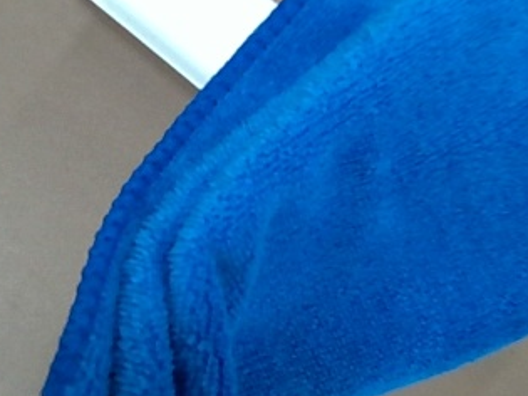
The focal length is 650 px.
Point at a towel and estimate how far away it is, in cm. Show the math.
Pixel: (391, 218)
Endpoints: (243, 45), (449, 370)
Apparent size = sqrt((449 - 243)^2 + (370 - 45)^2) = 385 px
Physical size ≈ 8.5 cm
Distance from the camera = focal length * physical size / apparent size = 650 * 8.5 / 385 = 14.4 cm
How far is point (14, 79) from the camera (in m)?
0.292
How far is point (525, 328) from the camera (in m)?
0.150
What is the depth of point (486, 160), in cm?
14.9
